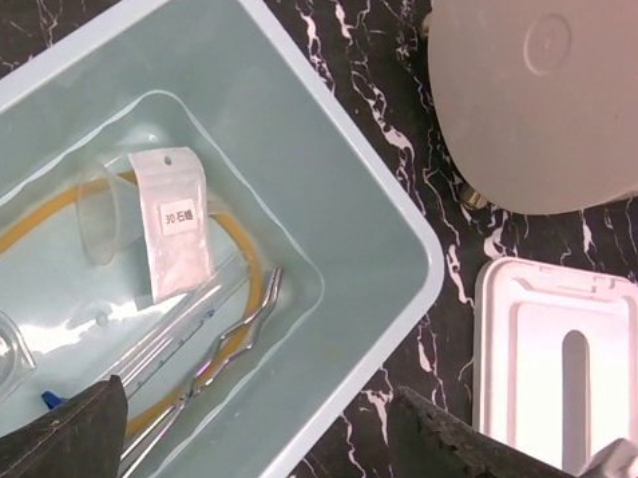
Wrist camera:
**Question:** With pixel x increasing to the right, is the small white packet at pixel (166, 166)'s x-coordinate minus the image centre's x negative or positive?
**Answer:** Negative

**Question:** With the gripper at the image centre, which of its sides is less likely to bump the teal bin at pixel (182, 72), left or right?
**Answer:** Right

